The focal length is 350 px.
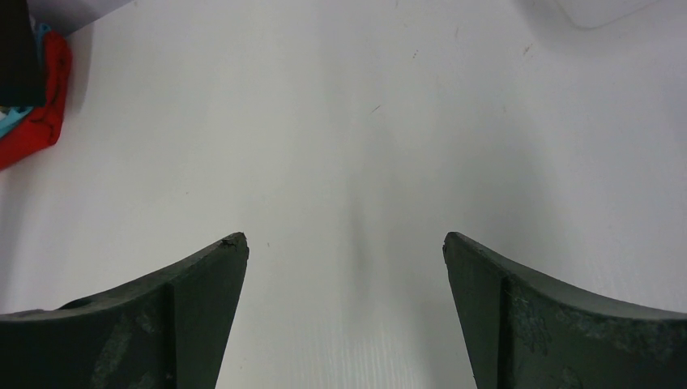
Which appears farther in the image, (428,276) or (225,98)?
(225,98)

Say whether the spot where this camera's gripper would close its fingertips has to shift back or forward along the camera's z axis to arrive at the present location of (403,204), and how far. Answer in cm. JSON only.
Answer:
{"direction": "forward", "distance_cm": 13.8}

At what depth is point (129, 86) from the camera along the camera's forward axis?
44.6 cm

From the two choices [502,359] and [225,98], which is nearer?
[502,359]

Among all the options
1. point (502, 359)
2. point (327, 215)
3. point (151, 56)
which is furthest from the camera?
point (151, 56)

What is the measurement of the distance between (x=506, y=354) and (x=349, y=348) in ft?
0.672

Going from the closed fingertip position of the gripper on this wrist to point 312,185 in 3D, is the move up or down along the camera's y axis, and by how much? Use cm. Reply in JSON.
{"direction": "up", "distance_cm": 3.0}

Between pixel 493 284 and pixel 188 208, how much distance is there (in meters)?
0.340

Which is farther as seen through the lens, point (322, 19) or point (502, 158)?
point (322, 19)

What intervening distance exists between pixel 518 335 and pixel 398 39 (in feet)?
0.973

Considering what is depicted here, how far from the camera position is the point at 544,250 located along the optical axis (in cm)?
24.3

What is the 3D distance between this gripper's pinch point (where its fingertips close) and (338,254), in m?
0.152

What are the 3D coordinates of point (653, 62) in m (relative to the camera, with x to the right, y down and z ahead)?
(0.215, -0.095, 0.243)

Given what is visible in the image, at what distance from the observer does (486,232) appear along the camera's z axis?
26.0 centimetres

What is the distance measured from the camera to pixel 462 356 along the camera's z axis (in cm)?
24.8

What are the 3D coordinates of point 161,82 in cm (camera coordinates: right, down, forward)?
(-22.5, -14.2, 42.3)

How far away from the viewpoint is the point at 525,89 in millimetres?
271

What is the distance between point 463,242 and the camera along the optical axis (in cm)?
12.7

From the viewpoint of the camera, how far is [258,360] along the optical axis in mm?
303

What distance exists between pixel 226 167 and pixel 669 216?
361mm

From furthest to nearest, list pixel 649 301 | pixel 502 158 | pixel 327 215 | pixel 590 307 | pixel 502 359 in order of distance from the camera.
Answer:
pixel 327 215
pixel 502 158
pixel 649 301
pixel 502 359
pixel 590 307

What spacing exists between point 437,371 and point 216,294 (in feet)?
0.646

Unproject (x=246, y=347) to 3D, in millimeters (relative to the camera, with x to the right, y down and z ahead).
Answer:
(-89, 132, 310)

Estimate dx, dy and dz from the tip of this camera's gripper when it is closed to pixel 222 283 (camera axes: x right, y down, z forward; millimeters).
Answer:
(-43, 11, -28)

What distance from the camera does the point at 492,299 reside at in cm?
10.0

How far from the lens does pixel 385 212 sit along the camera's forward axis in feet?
0.957

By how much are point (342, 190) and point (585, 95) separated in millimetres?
200
